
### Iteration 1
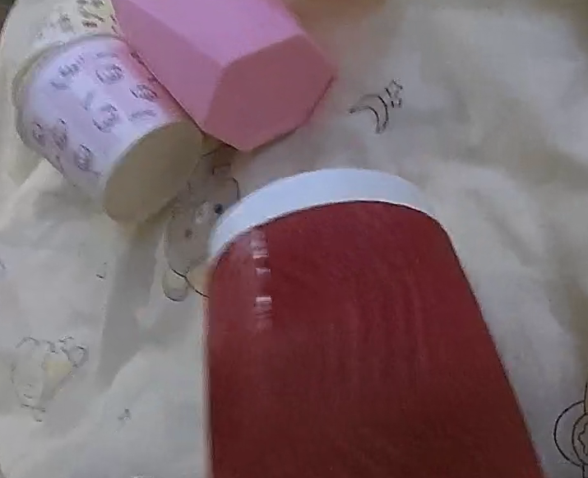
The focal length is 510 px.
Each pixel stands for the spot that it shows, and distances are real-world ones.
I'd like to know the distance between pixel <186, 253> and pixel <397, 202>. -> Somewhere around 5.0 in.
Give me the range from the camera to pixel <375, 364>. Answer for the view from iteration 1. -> I'd say 3.4 in.

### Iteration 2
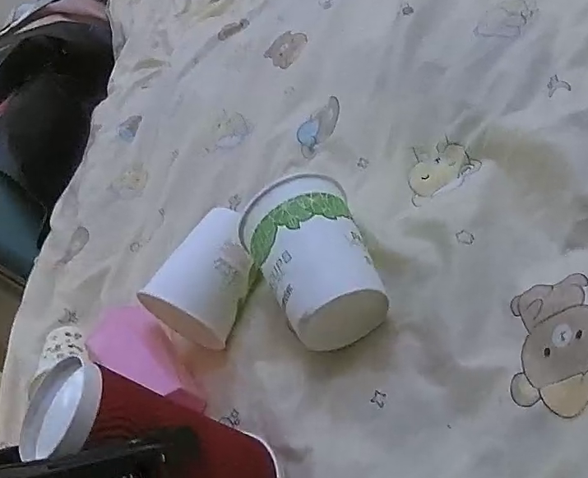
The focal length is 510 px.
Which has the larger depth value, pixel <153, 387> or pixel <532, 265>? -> Pixel <153, 387> is the more distant one.
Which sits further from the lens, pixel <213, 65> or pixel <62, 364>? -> Looks like pixel <213, 65>.

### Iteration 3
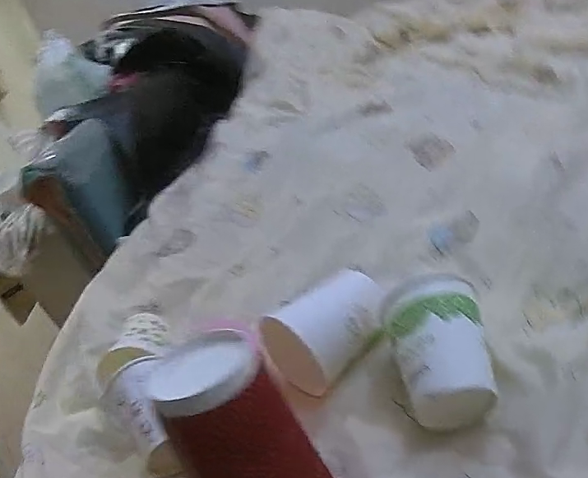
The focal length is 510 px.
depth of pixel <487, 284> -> 15.3 in, roughly.
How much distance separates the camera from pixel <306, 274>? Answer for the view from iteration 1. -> Looks like 3.8 in.
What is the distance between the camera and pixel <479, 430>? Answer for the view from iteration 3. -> It's about 11.2 in away.

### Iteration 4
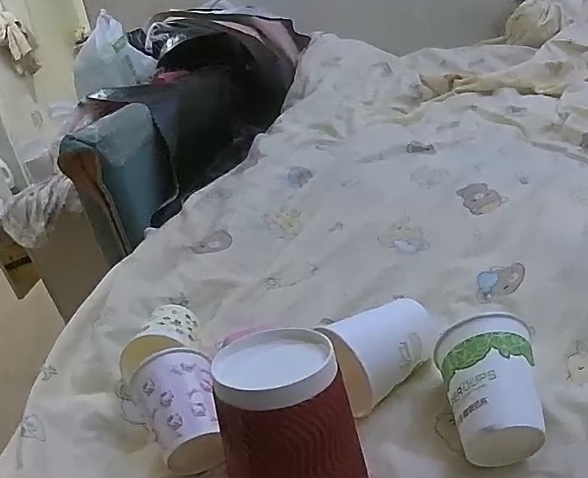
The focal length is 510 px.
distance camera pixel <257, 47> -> Pixel <257, 47> sits about 51.2 in away.
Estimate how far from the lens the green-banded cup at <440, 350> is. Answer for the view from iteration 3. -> Somewhere near 11.3 in.
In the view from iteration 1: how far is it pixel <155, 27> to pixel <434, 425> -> Best guess: 6.7 in.
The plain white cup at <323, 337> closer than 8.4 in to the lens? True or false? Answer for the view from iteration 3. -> False.
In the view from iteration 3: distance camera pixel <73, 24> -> About 64.2 in.
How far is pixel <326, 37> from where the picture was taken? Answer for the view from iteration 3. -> Roughly 48.4 in.
